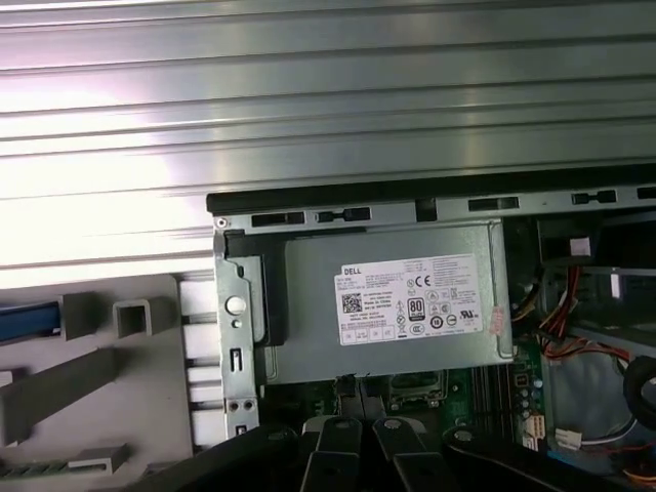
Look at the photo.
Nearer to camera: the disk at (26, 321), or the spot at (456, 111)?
It's the disk at (26, 321).
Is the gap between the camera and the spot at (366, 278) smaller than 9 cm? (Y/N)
N
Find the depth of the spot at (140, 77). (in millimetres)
It's about 374 mm away.
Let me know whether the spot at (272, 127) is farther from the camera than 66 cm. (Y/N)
N
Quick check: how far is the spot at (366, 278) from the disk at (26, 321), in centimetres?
About 25.4 cm.
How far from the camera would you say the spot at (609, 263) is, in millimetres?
That's 292 mm.
